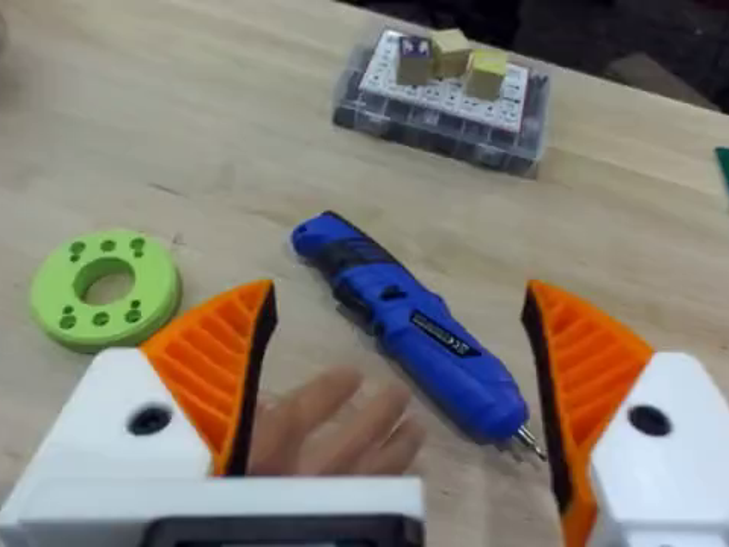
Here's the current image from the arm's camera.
Input: am i right that pixel 111,131 is further from camera than pixel 442,417
(Y/N)
Output: Y.
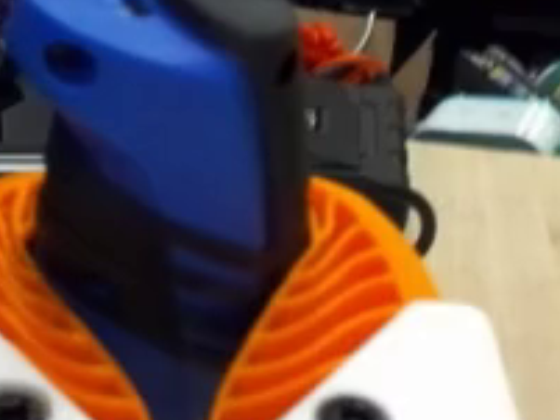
Input: am i right that pixel 413,137 is further from camera than pixel 555,376
(Y/N)
Output: Y.
